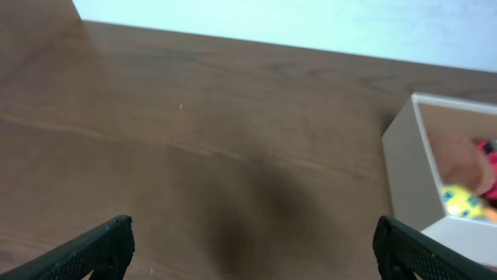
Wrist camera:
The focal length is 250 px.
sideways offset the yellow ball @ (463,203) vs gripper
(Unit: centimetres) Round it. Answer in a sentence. To be in line with the yellow ball @ (463,203), the fingertips should slide 23cm right.
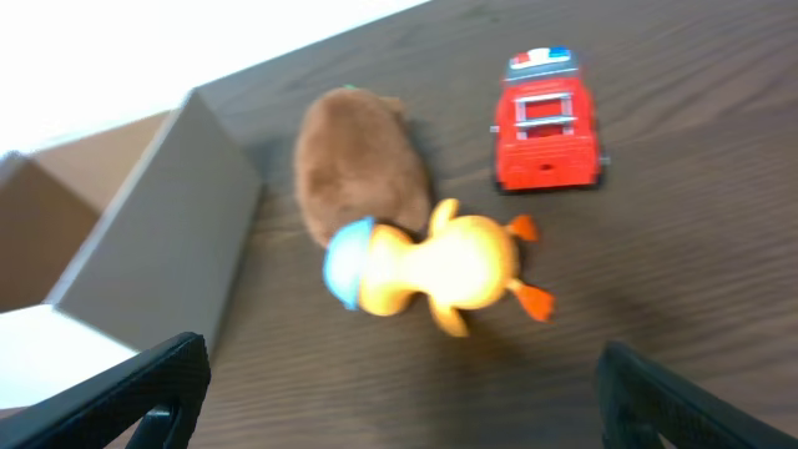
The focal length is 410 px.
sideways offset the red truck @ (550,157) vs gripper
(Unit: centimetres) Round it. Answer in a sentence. To be in line with the red truck @ (550,157), the fingertips should slide 9cm right.
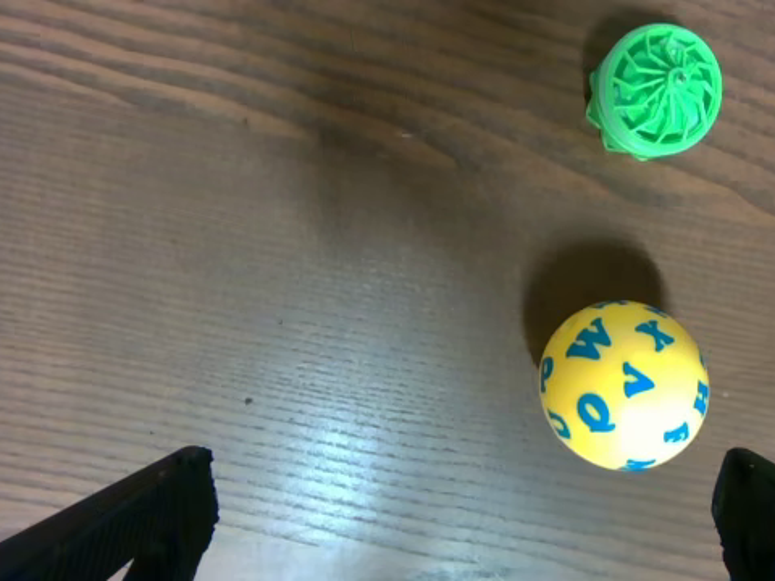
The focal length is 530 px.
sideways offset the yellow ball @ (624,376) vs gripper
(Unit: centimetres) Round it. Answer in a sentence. To be in line with the yellow ball @ (624,376), the fingertips should slide 6cm right.
